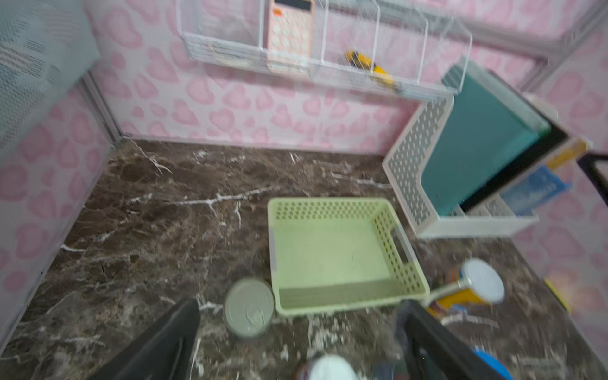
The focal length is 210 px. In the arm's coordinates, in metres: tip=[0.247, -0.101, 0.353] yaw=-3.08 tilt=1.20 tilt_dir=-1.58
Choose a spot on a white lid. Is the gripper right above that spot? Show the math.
White lid: at (478, 271)
Going straight down, the gripper lands at: (259, 368)
Offset right in the image ≈ 0.343 m
Offset up in the image ≈ 0.113 m
Image right, in the arm's axes = (cos(yaw), sin(yaw)) = (cos(-3.08), sin(-3.08)) = (-0.998, -0.062)
Image up, in the arm's axes = (-sin(yaw), cos(yaw)) = (0.062, -0.998)
Move = offset right * image right + offset up * image up = 0.343 * (-0.998, -0.062) + 0.113 * (0.062, -0.998) = (-0.335, -0.134) m
Target = tip + move = (0.247, -0.101) + (-0.335, -0.134) = (-0.088, -0.235) m
Distance to move = sqrt((-0.335)^2 + (-0.134)^2) = 0.361 m
Lined up (within 0.02 m)? 0.361 >= 0.02, so no
